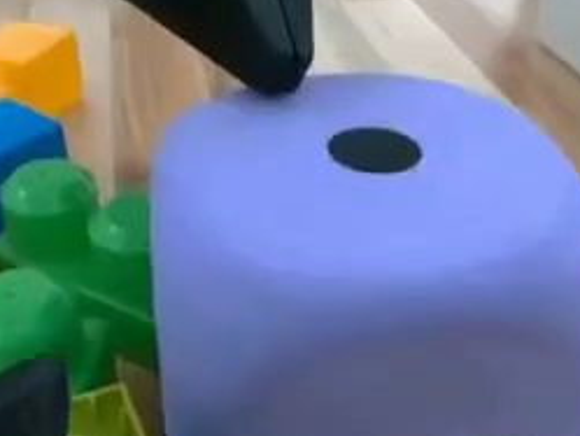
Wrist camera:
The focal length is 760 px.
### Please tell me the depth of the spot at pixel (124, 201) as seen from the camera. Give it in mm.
Somewhere near 210 millimeters.

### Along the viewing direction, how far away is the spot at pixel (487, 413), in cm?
11.9 centimeters, roughly.

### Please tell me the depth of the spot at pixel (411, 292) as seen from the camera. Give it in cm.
About 10.8 centimeters.

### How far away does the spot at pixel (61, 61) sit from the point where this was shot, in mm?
Close to 315 millimeters.

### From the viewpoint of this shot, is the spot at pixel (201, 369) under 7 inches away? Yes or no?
Yes

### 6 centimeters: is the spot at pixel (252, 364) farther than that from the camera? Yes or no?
Yes

